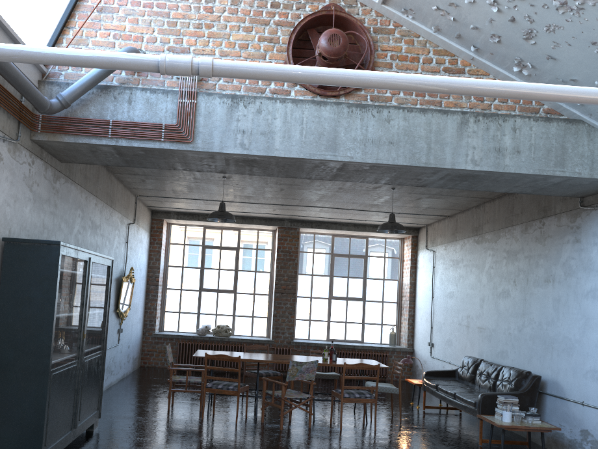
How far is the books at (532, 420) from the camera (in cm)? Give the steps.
Endpoints: (521, 420), (541, 421)
True size ≈ 26.1 cm
Size in pixels = √((541 - 521)² + (421 - 420)²) = 20 px
Focal length ≈ 580 px
Distance = focal length · true size / size in pixels = 580 · 26.1 / 20 = 756.9 cm
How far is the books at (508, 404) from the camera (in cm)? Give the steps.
Endpoints: (496, 403), (519, 404)
True size ≈ 30.4 cm
Size in pixels = √((519 - 496)² + (404 - 403)²) = 23 px
Distance = focal length · true size / size in pixels = 580 · 30.4 / 23 = 766.6 cm
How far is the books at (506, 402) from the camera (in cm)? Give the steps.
Endpoints: (497, 402), (518, 401)
True size ≈ 28.8 cm
Size in pixels = √((518 - 497)² + (402 - 401)²) = 21 px
Distance = focal length · true size / size in pixels = 580 · 28.8 / 21 = 795.4 cm
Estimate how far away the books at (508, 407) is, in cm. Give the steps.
Endpoints: (496, 407), (519, 407)
True size ≈ 29.6 cm
Size in pixels = 519 - 496 = 23 px
Distance = focal length · true size / size in pixels = 580 · 29.6 / 23 = 746.4 cm
